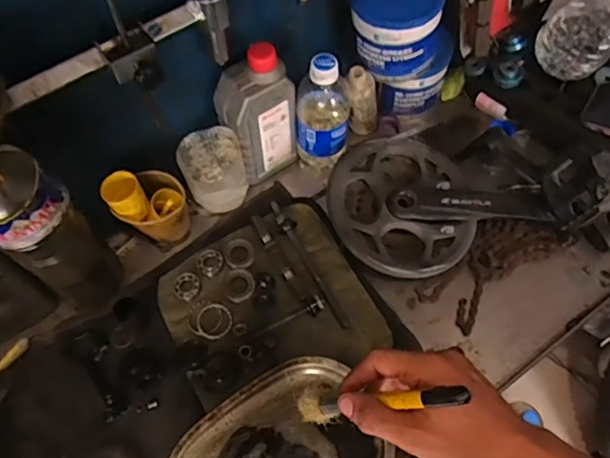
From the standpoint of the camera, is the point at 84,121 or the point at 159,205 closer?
the point at 84,121

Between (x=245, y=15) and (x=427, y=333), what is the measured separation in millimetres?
386

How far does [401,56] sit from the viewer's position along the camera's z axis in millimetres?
634

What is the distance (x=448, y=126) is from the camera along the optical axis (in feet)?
2.218

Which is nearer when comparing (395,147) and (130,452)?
(130,452)

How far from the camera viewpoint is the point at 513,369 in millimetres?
584

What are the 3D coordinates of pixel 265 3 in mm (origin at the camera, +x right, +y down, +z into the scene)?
(-41, -235, 578)

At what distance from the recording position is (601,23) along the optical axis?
2.248ft

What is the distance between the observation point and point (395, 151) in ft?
2.218

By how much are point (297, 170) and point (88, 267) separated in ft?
0.946

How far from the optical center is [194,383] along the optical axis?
590 millimetres

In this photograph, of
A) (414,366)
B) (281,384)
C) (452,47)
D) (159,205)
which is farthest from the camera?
(452,47)

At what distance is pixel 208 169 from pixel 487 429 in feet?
1.438

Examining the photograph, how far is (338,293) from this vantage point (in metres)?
0.630

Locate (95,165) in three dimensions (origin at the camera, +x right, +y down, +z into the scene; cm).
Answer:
(-22.7, -6.9, 60.1)

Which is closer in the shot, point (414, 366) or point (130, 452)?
point (414, 366)

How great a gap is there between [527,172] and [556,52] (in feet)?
0.534

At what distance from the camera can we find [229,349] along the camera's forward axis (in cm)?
60.1

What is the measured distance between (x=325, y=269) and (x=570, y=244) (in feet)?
0.945

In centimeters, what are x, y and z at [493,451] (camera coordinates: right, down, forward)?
(13.2, 15.5, 38.8)

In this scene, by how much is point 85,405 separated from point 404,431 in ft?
1.175

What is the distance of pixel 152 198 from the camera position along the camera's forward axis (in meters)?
0.624

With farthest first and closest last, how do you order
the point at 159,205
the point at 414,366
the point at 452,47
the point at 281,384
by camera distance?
the point at 452,47
the point at 159,205
the point at 281,384
the point at 414,366
